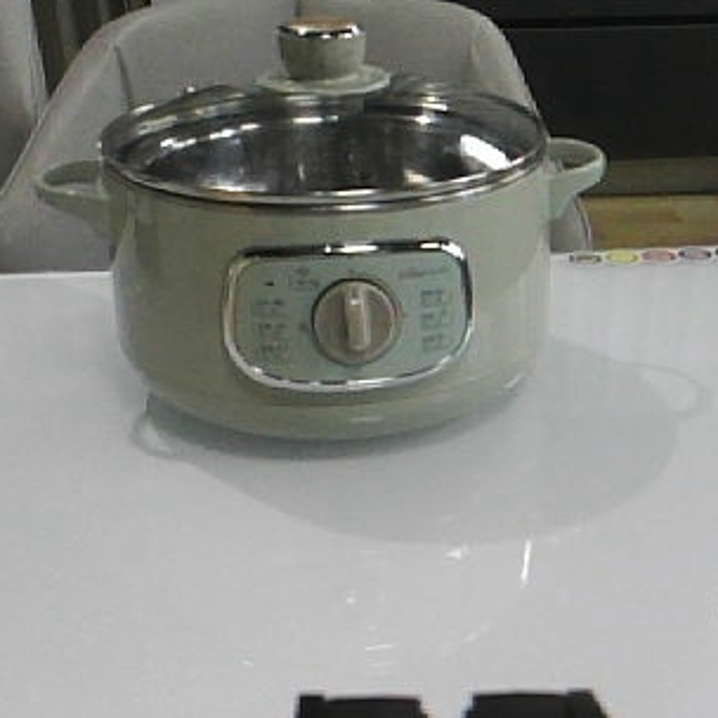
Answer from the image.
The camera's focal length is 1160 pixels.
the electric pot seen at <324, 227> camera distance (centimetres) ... 53.6
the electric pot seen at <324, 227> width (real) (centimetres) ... 25.4
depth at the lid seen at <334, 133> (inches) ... 24.1
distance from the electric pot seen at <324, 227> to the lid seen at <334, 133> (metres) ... 0.101
